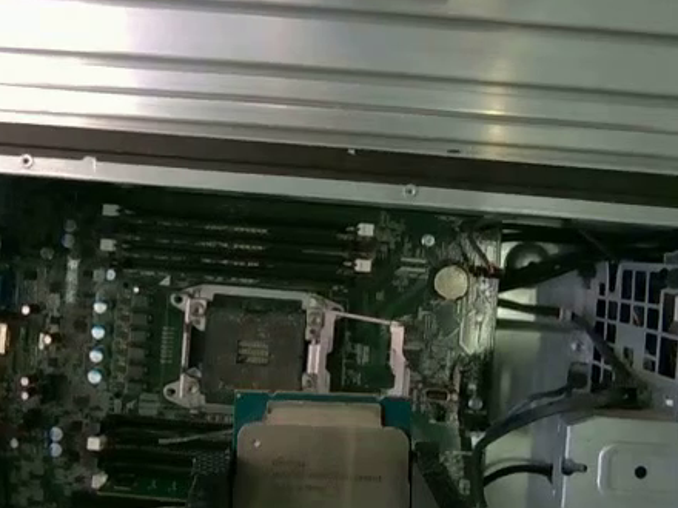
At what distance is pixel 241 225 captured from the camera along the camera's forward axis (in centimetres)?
36.1

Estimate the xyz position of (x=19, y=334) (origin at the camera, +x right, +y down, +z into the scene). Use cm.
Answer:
(-18.9, 4.8, 34.6)

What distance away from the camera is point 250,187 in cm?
21.5

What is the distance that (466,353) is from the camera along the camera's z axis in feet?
1.230

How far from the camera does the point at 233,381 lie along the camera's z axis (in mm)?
361

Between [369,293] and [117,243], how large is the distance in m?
0.151

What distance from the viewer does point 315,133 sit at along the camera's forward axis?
0.389 meters

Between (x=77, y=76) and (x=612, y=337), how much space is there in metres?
0.363

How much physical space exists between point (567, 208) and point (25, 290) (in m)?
0.299

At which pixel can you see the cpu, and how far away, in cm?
[322, 501], 15.2 cm

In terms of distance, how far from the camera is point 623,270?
361mm

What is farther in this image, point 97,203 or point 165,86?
point 165,86

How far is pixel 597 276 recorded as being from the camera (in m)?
0.389

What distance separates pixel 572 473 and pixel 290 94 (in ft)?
0.866

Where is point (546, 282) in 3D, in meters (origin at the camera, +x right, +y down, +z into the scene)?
(0.129, 0.018, 0.395)

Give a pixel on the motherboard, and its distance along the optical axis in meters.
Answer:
(88, 322), 0.354 meters

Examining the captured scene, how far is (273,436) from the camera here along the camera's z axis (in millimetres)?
151

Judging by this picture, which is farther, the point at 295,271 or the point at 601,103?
the point at 601,103
